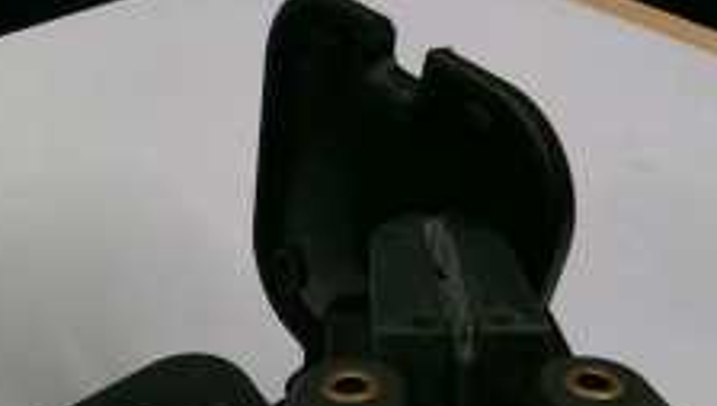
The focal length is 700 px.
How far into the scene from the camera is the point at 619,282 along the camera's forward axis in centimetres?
27.6

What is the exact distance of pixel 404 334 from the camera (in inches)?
2.97

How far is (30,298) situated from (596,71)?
317 millimetres

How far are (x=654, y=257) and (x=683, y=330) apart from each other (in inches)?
1.52

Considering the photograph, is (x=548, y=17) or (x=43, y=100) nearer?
(x=43, y=100)

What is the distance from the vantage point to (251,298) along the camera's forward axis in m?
0.28

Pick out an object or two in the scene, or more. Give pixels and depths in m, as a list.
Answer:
- raised hinged lid (369, 145): 0.112 m

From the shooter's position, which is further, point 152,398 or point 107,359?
point 107,359

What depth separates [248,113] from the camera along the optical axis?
0.39 metres

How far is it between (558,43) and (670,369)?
0.799 ft

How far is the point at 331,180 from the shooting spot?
0.13 metres

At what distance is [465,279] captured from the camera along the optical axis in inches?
3.28

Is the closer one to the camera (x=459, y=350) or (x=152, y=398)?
(x=459, y=350)

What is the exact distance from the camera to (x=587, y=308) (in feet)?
0.88

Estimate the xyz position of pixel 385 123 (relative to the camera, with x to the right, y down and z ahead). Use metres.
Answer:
(0.004, -0.012, 0.106)

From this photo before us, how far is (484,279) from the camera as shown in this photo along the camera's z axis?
0.08m

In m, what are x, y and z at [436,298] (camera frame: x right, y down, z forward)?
(0.009, 0.011, 0.082)

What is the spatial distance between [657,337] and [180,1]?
0.40 meters
